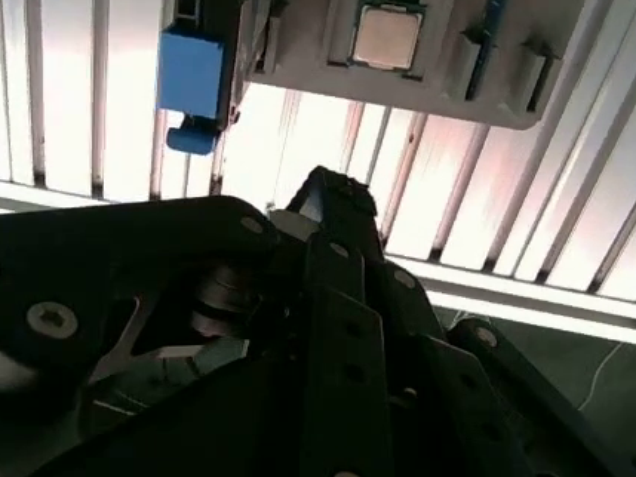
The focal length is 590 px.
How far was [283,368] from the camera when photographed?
88 millimetres

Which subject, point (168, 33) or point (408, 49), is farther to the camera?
point (408, 49)

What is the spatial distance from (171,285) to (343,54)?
25.7 centimetres

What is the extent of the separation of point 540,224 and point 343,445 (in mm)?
367

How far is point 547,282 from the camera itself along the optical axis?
0.430 meters

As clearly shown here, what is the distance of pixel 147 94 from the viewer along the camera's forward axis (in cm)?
36.5

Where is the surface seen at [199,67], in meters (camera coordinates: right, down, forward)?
(-0.039, -0.057, 0.194)

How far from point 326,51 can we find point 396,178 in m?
0.102

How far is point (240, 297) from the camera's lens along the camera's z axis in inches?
4.32

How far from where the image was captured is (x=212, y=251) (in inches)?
3.98

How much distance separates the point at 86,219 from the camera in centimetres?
9.1

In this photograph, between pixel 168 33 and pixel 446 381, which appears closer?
pixel 446 381

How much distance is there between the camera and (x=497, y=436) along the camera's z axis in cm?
8.4

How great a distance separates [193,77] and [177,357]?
4.74 inches

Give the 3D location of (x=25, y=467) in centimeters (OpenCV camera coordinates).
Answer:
(-3.3, 2.6, 6.4)

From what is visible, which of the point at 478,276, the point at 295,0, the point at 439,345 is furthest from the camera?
the point at 478,276

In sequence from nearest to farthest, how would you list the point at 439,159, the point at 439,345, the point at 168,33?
the point at 439,345 < the point at 168,33 < the point at 439,159

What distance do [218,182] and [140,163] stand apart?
54mm

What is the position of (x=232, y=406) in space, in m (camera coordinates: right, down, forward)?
(-0.011, 0.022, 0.077)

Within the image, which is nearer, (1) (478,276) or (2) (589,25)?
(2) (589,25)

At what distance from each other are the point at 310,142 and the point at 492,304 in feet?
0.600

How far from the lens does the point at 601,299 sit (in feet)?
1.431

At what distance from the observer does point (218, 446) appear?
2.75 inches
